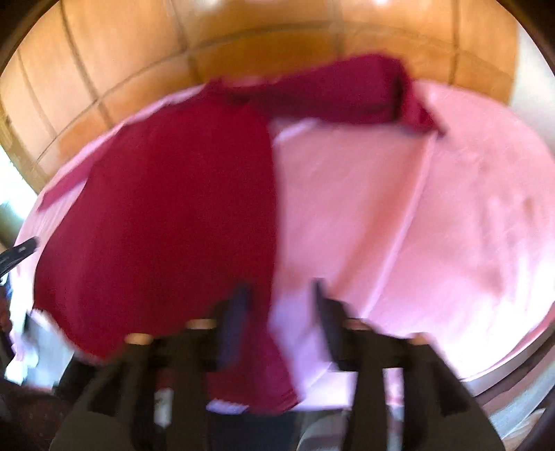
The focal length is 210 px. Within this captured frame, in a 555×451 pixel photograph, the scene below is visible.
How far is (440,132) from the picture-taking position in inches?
8.20

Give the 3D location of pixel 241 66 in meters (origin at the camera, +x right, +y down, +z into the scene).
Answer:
(-0.087, -0.413, 0.418)

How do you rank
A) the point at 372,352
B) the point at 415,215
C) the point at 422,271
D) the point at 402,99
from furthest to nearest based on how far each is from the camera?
the point at 402,99 > the point at 415,215 > the point at 422,271 > the point at 372,352

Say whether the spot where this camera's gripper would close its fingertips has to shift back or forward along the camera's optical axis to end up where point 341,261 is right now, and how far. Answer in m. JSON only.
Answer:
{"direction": "forward", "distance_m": 0.027}

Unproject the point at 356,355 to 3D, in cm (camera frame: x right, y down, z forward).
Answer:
(3.0, 4.7, 6.6)

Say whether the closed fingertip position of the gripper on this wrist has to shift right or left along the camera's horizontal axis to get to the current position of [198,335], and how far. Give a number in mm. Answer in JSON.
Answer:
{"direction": "left", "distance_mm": 32}

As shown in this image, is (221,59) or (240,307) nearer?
(240,307)

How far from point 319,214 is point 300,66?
0.461 meters

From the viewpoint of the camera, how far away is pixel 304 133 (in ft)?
0.787

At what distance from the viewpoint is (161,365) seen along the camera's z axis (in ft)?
0.217

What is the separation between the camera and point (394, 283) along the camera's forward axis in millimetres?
141

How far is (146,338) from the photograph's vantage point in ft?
0.224

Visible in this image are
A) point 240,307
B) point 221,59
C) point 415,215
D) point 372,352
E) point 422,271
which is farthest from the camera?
point 221,59

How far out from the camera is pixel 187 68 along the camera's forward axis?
1.338 ft

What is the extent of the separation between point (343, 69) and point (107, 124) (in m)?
0.754

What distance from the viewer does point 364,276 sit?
5.77 inches

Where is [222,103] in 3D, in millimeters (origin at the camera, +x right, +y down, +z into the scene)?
(-83, -196, 280)

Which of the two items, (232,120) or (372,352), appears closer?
(372,352)

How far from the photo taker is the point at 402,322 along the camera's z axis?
0.409 feet

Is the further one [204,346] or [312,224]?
[312,224]

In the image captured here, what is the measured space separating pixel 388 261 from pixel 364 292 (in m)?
0.032

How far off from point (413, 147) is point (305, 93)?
155mm

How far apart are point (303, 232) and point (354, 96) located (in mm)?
199

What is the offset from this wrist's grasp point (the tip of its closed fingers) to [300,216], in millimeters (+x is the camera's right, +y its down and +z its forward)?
(20, -49, 54)

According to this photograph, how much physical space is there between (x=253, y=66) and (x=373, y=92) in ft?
1.170

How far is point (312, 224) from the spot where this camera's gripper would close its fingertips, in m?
0.070

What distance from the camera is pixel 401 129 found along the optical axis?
21.1cm
